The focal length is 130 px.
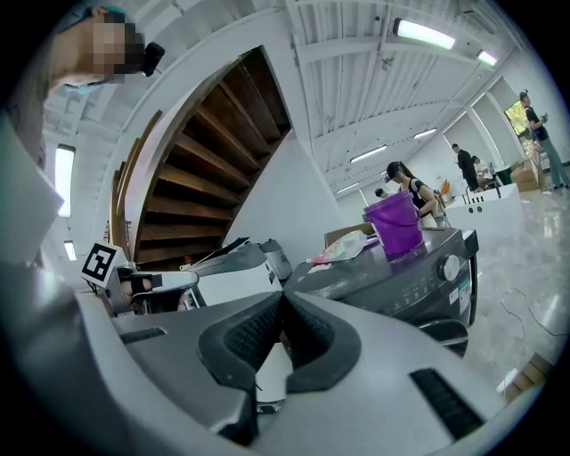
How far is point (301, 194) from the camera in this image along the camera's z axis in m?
1.756

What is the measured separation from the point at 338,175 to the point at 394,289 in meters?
4.265

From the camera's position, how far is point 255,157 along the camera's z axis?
173.7 cm

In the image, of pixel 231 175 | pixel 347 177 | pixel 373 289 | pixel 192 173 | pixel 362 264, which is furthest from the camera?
pixel 347 177

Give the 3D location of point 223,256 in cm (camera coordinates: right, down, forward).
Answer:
(-29.6, 13.7, 60.8)

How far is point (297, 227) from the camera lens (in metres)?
1.745

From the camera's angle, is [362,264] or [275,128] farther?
[275,128]

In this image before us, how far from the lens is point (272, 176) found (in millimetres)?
1806

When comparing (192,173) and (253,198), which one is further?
(253,198)

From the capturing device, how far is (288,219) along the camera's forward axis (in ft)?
5.780

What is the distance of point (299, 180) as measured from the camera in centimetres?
176.6

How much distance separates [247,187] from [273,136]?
0.810 metres

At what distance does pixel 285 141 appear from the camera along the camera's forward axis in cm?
180.0

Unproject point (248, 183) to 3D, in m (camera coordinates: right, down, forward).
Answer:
(-0.519, -0.616, 1.779)

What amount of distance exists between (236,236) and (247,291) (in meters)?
1.437

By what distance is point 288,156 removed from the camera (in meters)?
1.793

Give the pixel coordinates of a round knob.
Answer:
(451,267)

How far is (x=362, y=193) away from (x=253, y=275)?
16.083ft
